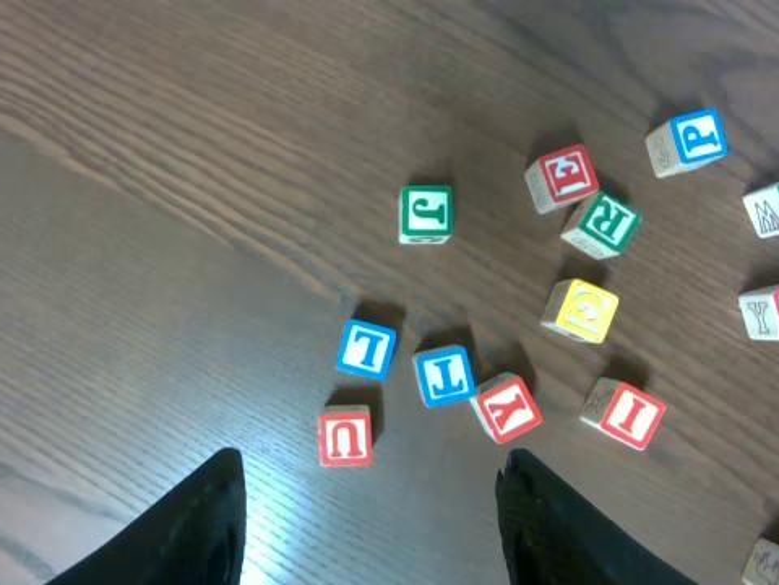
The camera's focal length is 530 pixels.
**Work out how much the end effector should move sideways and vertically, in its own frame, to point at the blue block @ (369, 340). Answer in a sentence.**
Move the gripper 0.2 centimeters right and 8.8 centimeters down.

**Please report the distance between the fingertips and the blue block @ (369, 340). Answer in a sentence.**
It measures 21.4 centimeters.

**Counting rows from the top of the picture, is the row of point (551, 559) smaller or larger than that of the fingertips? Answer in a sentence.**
The row number is larger for point (551, 559).

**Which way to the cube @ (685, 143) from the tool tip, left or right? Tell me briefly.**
Confirmed: right.

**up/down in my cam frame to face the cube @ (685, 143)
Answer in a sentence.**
It's up.

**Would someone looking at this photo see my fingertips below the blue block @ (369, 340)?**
Yes.

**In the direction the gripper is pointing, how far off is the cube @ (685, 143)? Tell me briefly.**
25.4 centimeters forward.

